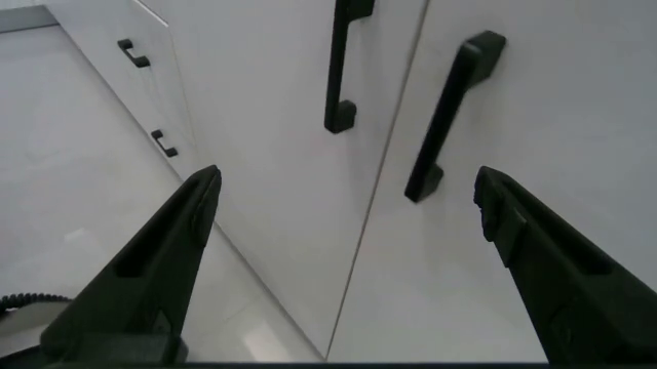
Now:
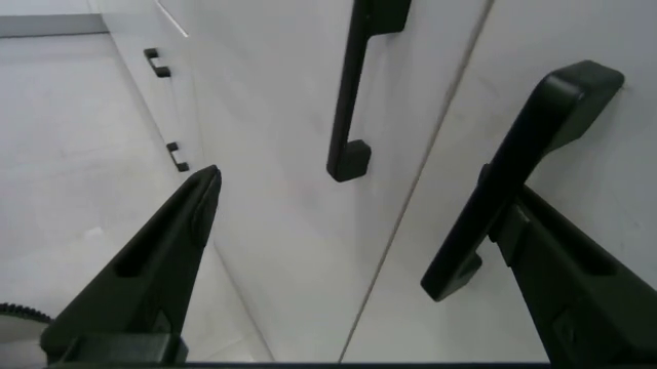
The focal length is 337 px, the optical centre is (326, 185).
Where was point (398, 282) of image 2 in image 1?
[387, 205]
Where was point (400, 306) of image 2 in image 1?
[390, 224]
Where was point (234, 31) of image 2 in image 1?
[221, 19]
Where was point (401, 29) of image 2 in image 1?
[370, 13]
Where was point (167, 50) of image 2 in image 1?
[143, 40]
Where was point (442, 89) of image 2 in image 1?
[404, 55]
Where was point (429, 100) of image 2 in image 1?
[396, 64]
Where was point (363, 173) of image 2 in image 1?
[352, 126]
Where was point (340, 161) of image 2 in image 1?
[334, 117]
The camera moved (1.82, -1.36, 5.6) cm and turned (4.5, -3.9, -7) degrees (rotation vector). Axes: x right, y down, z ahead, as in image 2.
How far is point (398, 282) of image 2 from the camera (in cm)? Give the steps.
Same point in image 1: (387, 205)
Lens distortion: small
With the camera's turn undone = (387, 205) rotated by (-4.5, 3.9, 7) degrees = (407, 241)
Disparity in y = 241 - 282 = -41 px
Pixels from centre = 241 - 185 = 56 px
Depth = (focal length * move down - pixels from centre * move ahead) / disparity = (337 * (-1.36) - 56 * 5.6) / (-41) = (-458.32 - 313.6) / (-41) = -771.92 / (-41) = 18.8 cm
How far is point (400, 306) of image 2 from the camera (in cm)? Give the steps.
Same point in image 1: (390, 224)
Lens distortion: small
With the camera's turn undone = (390, 224) rotated by (-4.5, 3.9, 7) degrees = (408, 261)
Disparity in y = 261 - 306 = -45 px
Pixels from centre = 261 - 185 = 76 px
Depth = (focal length * move down - pixels from centre * move ahead) / disparity = (337 * (-1.36) - 76 * 5.6) / (-45) = (-458.32 - 425.6) / (-45) = -883.92 / (-45) = 19.6 cm
